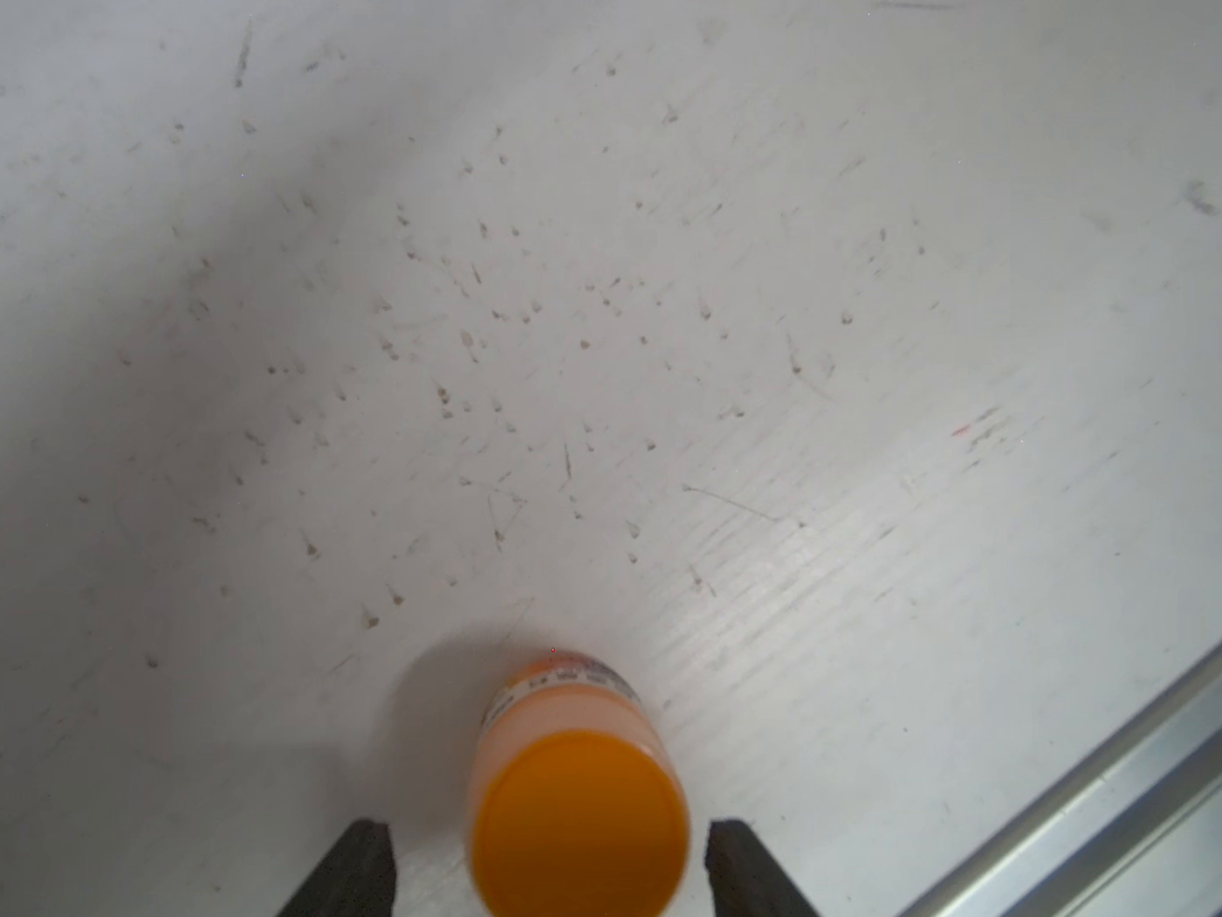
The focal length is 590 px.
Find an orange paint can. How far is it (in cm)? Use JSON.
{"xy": [577, 844], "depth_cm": 8.8}
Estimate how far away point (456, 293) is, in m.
0.11
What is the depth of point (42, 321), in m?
0.11
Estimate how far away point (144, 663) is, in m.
0.11
